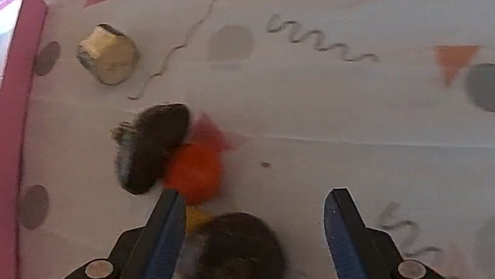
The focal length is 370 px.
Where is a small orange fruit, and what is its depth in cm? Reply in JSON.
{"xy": [195, 171], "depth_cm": 17.4}
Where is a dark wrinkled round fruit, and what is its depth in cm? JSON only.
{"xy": [233, 261], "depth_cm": 14.2}
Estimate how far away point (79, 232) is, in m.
0.196
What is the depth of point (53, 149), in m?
0.229
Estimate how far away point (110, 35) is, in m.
0.222
